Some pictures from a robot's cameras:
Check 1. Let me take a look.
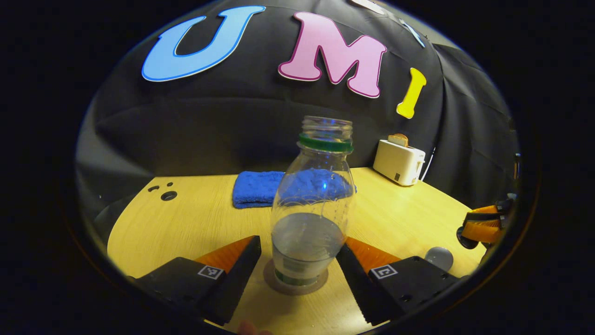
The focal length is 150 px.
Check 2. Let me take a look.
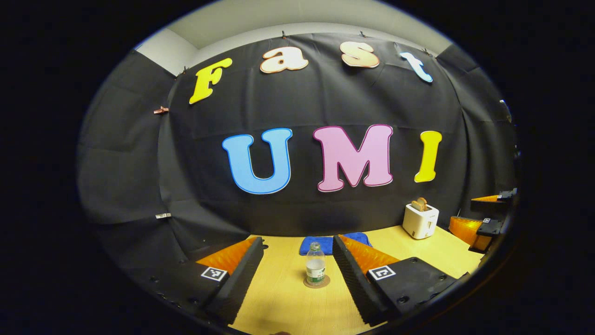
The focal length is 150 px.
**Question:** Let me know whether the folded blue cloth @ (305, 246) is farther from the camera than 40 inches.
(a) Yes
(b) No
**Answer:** b

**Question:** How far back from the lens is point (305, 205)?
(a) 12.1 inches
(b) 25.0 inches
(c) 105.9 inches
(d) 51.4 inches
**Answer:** b

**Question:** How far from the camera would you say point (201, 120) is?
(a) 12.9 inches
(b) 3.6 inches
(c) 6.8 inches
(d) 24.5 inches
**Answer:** d

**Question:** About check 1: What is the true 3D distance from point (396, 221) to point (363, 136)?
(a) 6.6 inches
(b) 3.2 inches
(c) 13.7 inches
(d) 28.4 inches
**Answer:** c

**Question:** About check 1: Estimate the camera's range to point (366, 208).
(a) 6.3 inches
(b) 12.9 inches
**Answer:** b

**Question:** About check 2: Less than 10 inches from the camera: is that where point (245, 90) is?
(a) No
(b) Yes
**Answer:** a

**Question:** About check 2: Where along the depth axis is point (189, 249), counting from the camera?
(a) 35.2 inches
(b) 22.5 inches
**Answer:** b

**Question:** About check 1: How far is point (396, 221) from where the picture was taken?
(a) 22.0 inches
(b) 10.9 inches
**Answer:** b

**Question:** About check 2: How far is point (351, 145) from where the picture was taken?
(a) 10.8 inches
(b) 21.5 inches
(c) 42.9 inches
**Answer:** b

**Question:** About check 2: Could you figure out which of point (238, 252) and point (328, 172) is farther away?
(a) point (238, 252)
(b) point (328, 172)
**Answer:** b

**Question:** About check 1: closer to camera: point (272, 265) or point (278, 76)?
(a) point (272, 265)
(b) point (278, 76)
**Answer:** a

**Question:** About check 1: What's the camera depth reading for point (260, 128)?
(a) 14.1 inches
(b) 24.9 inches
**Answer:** a

